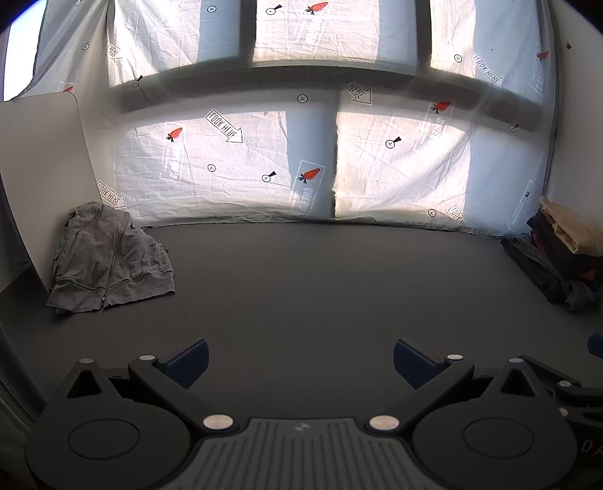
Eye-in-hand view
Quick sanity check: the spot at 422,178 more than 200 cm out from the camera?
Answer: No.
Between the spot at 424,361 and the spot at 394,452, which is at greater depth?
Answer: spot at 424,361
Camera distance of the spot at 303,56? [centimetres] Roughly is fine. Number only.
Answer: 66
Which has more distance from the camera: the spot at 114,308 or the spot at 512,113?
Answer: spot at 512,113
